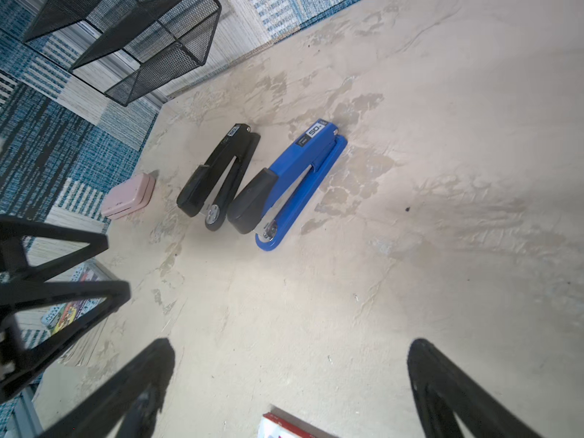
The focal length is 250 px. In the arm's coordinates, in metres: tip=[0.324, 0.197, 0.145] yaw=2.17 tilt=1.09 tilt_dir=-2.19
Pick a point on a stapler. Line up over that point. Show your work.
Stapler: pixel (305, 161)
Spot straight below the gripper: (379, 360)
Error right in the picture ≈ -0.034 m
Error up in the picture ≈ 0.171 m
Picture right, in the arm's axes = (cos(yaw), sin(yaw)) = (cos(2.17), sin(2.17)) = (-0.564, 0.826)
Picture up, in the arm's axes = (-sin(yaw), cos(yaw)) = (-0.826, -0.564)
Move = error right × picture right + error up × picture up = -0.034 × (-0.564, 0.826) + 0.171 × (-0.826, -0.564) = (-0.122, -0.125) m
Goal = tip + move = (0.324, 0.197) + (-0.122, -0.125) = (0.202, 0.072) m
Distance to move = √((-0.122)² + (-0.125)²) = 0.175 m
Lined up before moving (within 0.02 m)? 0.175 ≥ 0.02, so no
